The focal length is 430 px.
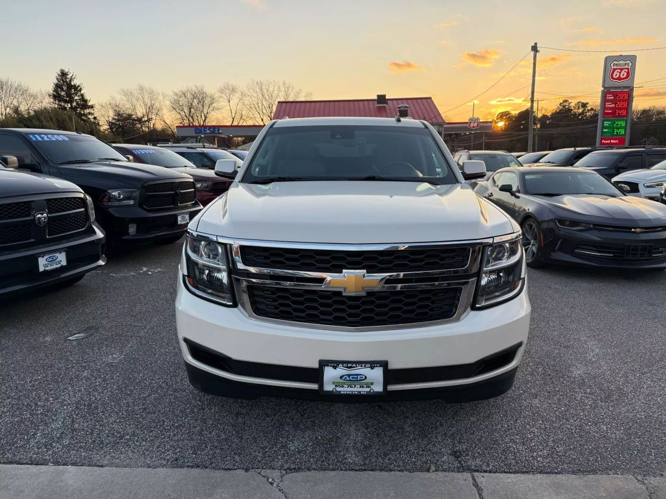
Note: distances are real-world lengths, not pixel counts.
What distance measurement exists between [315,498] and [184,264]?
4.29ft

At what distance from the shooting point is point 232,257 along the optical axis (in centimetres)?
210

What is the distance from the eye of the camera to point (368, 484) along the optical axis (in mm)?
2049

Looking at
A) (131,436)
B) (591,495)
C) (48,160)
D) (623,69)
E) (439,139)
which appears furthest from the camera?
(623,69)

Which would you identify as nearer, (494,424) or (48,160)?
(494,424)

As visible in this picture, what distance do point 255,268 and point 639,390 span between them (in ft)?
8.76

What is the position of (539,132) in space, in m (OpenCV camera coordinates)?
(37.66, -21.28, 79.06)

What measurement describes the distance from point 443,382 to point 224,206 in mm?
1540

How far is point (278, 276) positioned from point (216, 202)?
96 centimetres

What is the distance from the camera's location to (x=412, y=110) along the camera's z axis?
97.9 feet

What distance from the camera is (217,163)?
13.1ft

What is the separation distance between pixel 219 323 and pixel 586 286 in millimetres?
4839

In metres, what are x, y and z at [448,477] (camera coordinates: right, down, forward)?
(0.56, 1.10, 2.10)

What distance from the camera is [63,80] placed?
6962 cm

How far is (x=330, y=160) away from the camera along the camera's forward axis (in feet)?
11.3

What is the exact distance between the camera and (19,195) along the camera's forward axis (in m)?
3.70

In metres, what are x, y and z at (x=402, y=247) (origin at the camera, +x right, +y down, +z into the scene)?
(0.32, -0.01, 1.99)

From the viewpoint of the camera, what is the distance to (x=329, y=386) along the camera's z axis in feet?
6.65

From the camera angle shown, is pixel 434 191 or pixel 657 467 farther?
pixel 434 191

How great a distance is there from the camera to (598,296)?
16.0 ft

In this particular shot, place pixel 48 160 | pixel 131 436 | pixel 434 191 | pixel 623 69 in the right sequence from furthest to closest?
pixel 623 69
pixel 48 160
pixel 434 191
pixel 131 436

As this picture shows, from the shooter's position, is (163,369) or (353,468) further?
(163,369)

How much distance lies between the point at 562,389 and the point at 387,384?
5.16ft
